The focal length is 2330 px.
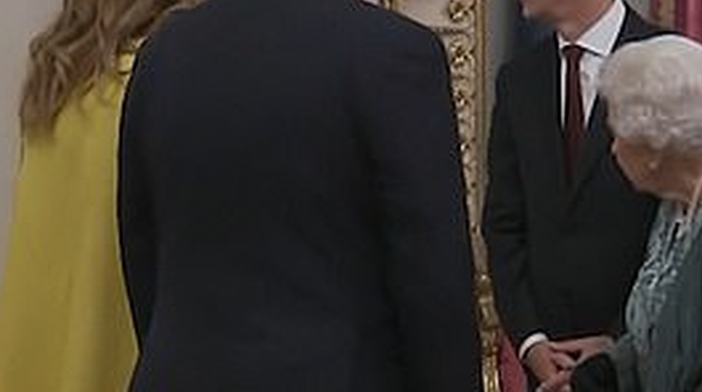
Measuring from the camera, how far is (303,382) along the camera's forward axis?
299cm

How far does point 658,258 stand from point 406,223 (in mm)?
928

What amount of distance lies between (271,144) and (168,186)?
0.18 meters

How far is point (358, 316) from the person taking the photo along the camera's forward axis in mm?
3017

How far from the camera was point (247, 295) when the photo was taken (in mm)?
3012

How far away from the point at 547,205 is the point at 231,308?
1.24 meters

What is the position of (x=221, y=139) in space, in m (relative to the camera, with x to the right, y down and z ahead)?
(-0.17, -0.07, 3.02)

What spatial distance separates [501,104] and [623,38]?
10.2 inches

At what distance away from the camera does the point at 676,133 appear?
12.1 feet

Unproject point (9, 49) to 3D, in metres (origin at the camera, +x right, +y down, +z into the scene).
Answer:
(-0.65, -0.28, 4.51)

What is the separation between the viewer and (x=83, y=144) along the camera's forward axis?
3.69 meters

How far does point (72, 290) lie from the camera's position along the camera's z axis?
375 centimetres

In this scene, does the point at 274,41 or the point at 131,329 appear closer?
the point at 274,41

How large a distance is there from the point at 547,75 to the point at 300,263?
1331 millimetres

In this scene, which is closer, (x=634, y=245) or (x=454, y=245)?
(x=454, y=245)

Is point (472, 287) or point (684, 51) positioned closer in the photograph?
point (472, 287)

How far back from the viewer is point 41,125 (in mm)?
3739

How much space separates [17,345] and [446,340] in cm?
109

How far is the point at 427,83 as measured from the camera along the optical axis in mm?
3013

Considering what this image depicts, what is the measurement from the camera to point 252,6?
3.07 metres

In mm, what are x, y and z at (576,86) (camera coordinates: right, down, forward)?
(404, -197, 4176)
